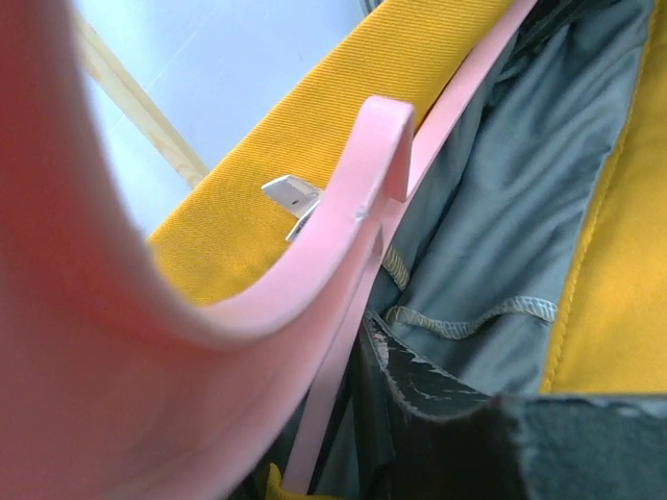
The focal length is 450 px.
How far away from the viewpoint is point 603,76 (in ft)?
0.495

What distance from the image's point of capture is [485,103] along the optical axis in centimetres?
15.9

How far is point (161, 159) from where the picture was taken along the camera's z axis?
549mm

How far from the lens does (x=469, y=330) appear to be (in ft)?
0.451

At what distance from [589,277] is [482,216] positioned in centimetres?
3.6

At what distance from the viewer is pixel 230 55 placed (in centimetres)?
60.5

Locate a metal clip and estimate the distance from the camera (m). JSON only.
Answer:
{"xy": [293, 195], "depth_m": 0.093}

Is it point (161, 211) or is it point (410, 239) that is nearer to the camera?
point (410, 239)

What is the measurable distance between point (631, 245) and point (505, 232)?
0.111 ft

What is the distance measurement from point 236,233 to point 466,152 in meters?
0.096

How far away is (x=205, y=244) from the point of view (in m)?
0.089

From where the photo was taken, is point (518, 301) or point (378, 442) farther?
point (518, 301)

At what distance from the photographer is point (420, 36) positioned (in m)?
0.100

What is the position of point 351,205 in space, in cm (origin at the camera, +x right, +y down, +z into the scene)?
(0.3, -0.8, 7.8)

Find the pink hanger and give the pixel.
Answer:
(289, 303)

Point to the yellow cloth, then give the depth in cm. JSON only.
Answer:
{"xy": [329, 115], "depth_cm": 9.8}

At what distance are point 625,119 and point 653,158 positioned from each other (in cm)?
1.7

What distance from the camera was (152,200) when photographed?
1.806 ft

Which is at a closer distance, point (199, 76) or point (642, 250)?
point (642, 250)

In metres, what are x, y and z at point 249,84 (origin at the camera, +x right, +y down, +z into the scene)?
(-0.121, -0.238, 0.645)
